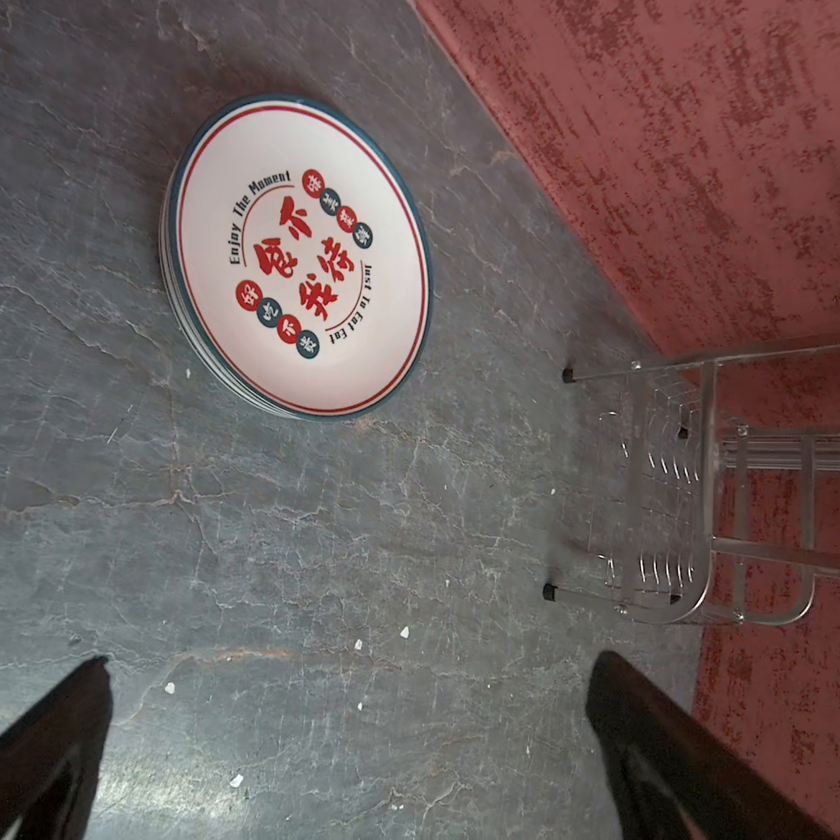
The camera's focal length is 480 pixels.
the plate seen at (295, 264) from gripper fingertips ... 0.274 metres
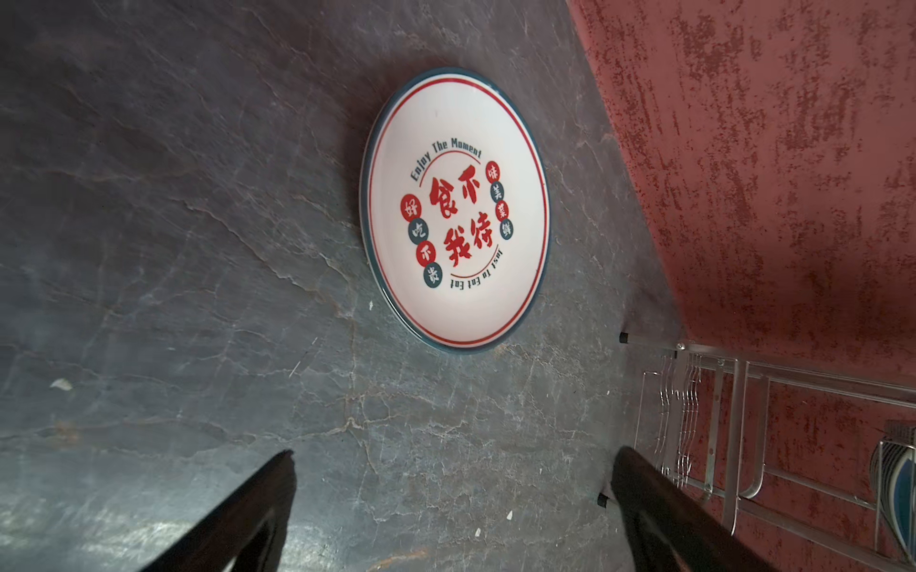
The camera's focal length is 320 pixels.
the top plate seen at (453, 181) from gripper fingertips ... 0.203 metres
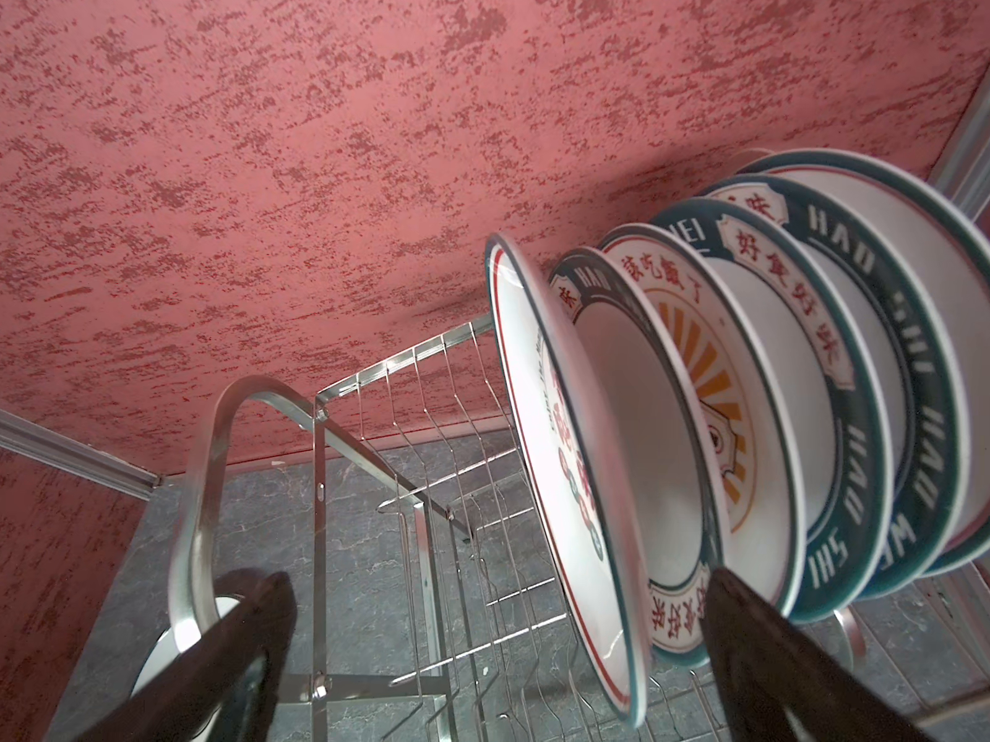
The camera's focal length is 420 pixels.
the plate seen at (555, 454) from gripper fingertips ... 0.168 metres
